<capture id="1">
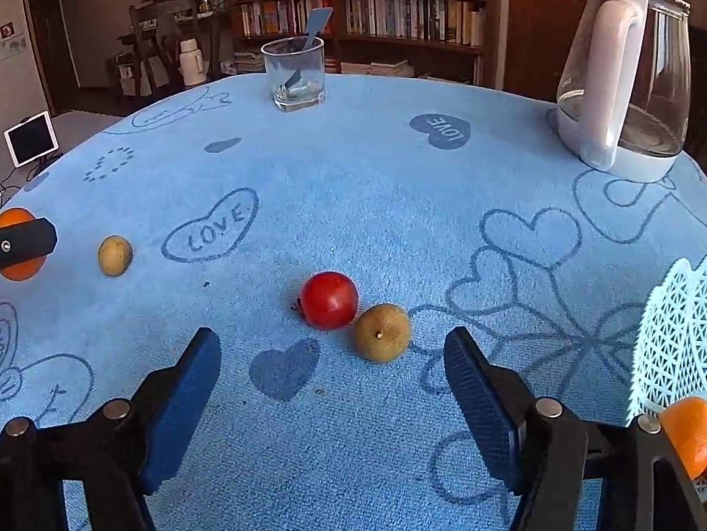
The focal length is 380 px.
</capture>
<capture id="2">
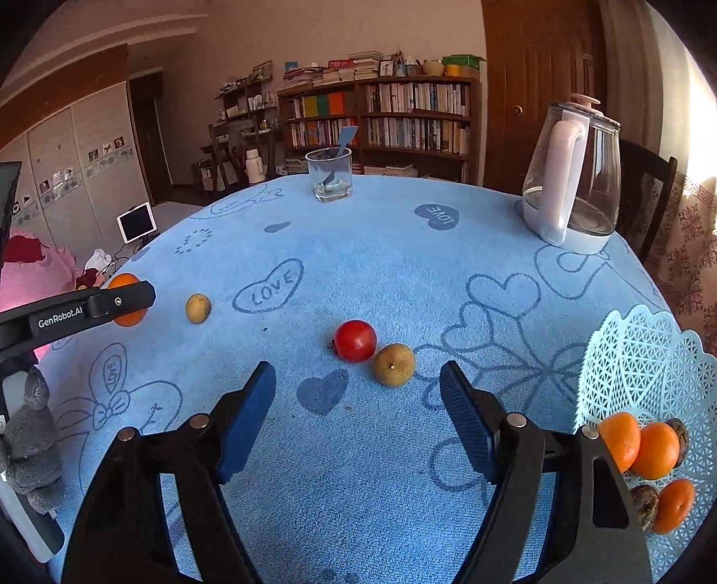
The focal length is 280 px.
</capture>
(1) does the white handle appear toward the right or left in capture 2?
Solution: right
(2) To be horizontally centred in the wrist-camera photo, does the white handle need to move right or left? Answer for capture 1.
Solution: left
